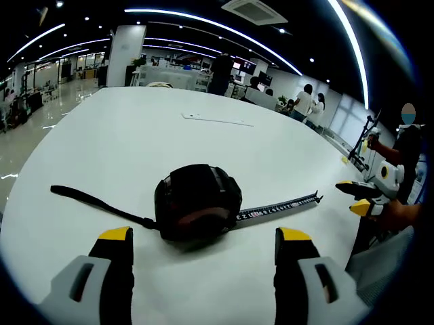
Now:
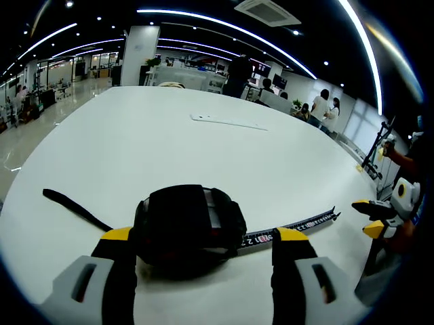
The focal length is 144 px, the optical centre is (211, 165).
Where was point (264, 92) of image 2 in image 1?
[249, 89]
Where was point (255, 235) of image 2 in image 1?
[248, 211]
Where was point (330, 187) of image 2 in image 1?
[313, 175]
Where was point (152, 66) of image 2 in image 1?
[138, 65]
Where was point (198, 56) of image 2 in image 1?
[183, 55]
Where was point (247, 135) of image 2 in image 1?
[234, 131]
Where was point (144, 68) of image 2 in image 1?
[129, 67]
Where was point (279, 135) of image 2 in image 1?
[264, 131]
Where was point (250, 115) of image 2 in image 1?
[236, 112]
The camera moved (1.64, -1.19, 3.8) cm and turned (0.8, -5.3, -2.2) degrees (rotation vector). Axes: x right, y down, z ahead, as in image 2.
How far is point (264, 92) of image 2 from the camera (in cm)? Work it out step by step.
Match in image 1: (249, 89)
Lens distortion: too large to triangulate
Depth by eye ≈ 160.9 cm
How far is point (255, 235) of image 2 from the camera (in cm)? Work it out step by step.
Match in image 1: (248, 211)
Lens distortion: too large to triangulate
Depth by eye ≈ 15.4 cm
